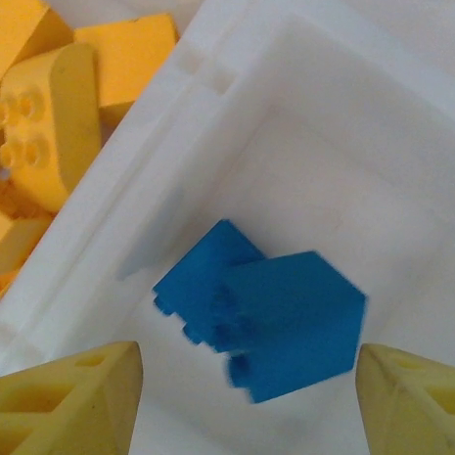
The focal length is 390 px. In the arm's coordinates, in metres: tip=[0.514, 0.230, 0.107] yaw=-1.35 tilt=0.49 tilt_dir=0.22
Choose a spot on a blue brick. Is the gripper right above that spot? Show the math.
Blue brick: at (260, 322)
Going straight down, the gripper lands at: (249, 338)
Offset right in the image ~ 0.003 m
Offset up in the image ~ 0.004 m
Image right, in the arm's axes = (cos(yaw), sin(yaw)) = (cos(-1.35), sin(-1.35)) = (0.219, -0.976)
Image up, in the arm's axes = (-sin(yaw), cos(yaw)) = (0.976, 0.219)
Move = offset right * image right + offset up * image up = 0.003 * (0.219, -0.976) + 0.004 * (0.976, 0.219) = (0.005, -0.002) m
New position = tip + move = (0.514, 0.230) + (0.005, -0.002) = (0.519, 0.228) m
Distance to move = sqrt(0.005**2 + (-0.002)**2) = 0.005 m
Lined up (within 0.02 m)? 0.005 < 0.02, so yes
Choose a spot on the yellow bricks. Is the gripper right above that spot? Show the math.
Yellow bricks: at (22, 116)
Going straight down, the gripper lands at: (249, 338)
Offset right in the image ~ -0.078 m
Offset up in the image ~ 0.071 m
Image right, in the arm's axes = (cos(yaw), sin(yaw)) = (cos(-1.35), sin(-1.35)) = (0.219, -0.976)
Image up, in the arm's axes = (-sin(yaw), cos(yaw)) = (0.976, 0.219)
Move = offset right * image right + offset up * image up = -0.078 * (0.219, -0.976) + 0.071 * (0.976, 0.219) = (0.052, 0.092) m
New position = tip + move = (0.514, 0.230) + (0.052, 0.092) = (0.566, 0.322) m
Distance to move = sqrt(0.052**2 + 0.092**2) = 0.106 m
Lined up (within 0.02 m)? 0.106 >= 0.02, so no
